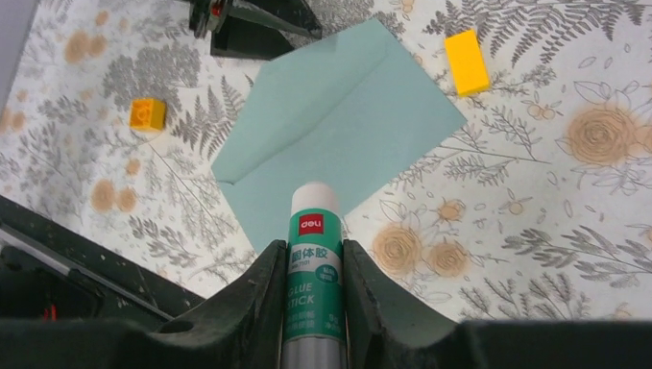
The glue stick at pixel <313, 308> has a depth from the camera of 12 centimeters.
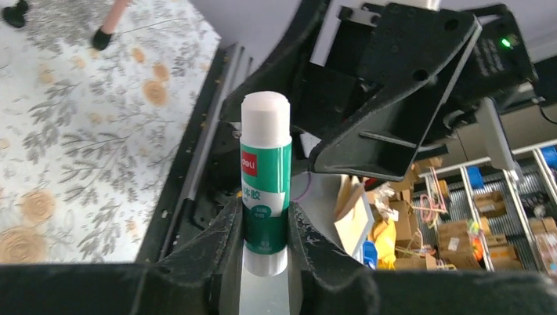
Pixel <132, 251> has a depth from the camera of 37 centimeters.
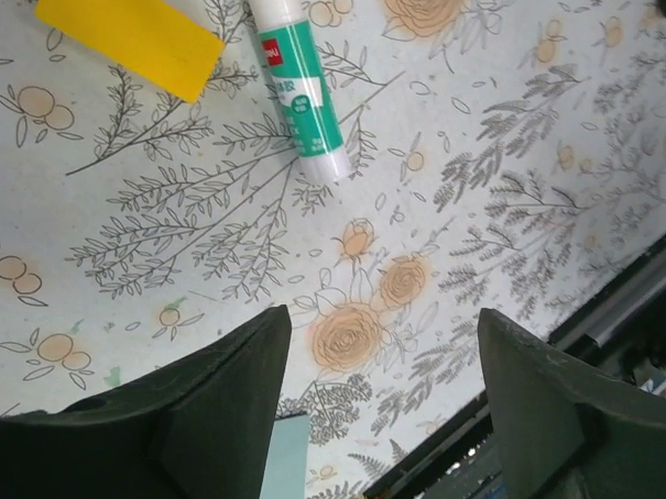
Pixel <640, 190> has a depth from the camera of 29 centimeters.
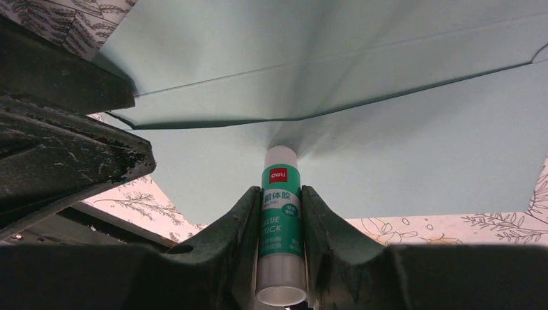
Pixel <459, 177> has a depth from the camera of 15 centimeters.
